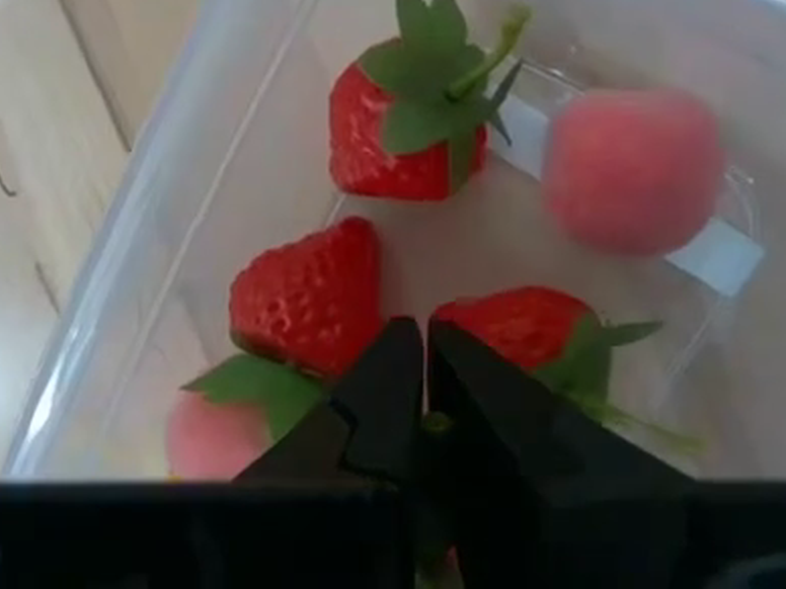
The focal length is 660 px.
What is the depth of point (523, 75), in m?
0.14
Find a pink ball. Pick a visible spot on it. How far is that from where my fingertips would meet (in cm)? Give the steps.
Where the fingertips would meet: pixel (424, 345), depth ~ 11.0 cm
Pink ball: pixel (633, 164), depth ~ 10.9 cm
Forward = object depth - fingertip depth = 10.9 - 11.0 = -0.1 cm
Right of the fingertips ~ 3.5 cm
Down from the fingertips ~ -3.0 cm
Total distance = sqrt(forward**2 + right**2 + down**2) = sqrt((-0.1)**2 + 3.5**2 + (-3.0)**2) = 4.6 cm
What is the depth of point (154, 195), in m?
0.16
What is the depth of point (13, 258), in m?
0.18
